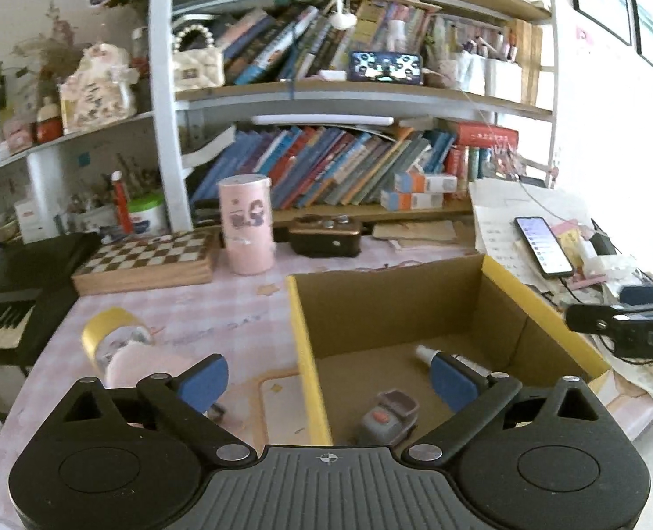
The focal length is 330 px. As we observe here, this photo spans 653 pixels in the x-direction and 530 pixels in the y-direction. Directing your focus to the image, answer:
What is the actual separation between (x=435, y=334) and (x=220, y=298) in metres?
0.33

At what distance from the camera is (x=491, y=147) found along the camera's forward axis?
728mm

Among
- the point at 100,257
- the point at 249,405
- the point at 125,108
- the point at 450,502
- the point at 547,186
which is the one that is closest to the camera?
the point at 450,502

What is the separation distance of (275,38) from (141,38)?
32.0 centimetres

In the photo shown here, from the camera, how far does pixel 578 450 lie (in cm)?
4.6

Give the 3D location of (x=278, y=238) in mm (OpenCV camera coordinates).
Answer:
(-99, -55, 670)

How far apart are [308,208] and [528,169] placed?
2.106 feet

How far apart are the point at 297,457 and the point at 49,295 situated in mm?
638

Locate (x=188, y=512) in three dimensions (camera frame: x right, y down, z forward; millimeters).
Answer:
(-23, 41, 40)

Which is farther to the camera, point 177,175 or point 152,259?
point 177,175

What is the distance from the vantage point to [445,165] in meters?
0.77

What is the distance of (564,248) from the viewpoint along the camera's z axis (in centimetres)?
53.1

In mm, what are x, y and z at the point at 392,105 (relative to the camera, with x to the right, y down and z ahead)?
(169, -414, 769)

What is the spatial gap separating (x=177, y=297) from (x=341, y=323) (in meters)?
0.30

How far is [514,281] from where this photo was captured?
1.024 feet

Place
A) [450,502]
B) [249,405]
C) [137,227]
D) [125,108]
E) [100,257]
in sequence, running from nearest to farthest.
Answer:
[450,502] < [249,405] < [125,108] < [100,257] < [137,227]

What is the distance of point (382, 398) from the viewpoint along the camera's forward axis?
0.891 feet

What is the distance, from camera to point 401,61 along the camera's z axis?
58.4 centimetres

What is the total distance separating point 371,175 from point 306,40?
35.2cm

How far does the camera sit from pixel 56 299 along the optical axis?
44.4cm

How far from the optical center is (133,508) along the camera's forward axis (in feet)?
0.12

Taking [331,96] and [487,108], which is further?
[487,108]
